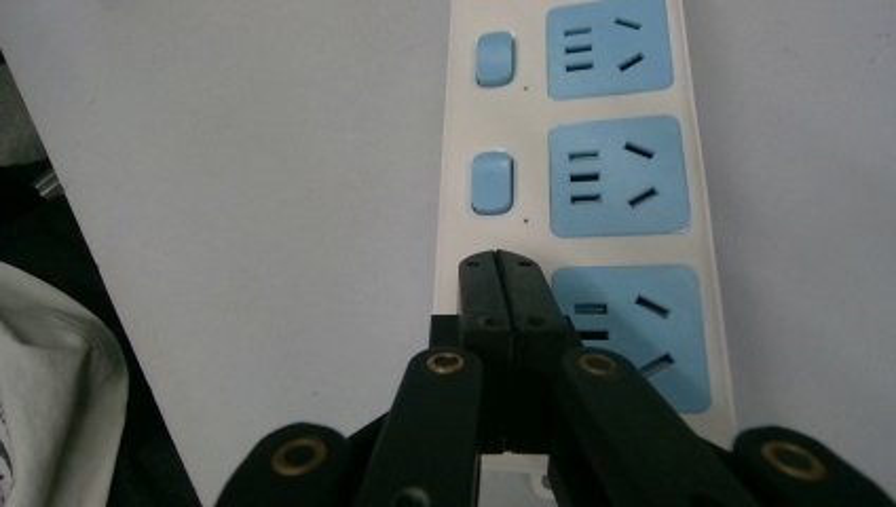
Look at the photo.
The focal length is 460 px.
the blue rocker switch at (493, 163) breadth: 0.4 inches
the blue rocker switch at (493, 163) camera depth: 5.1 inches
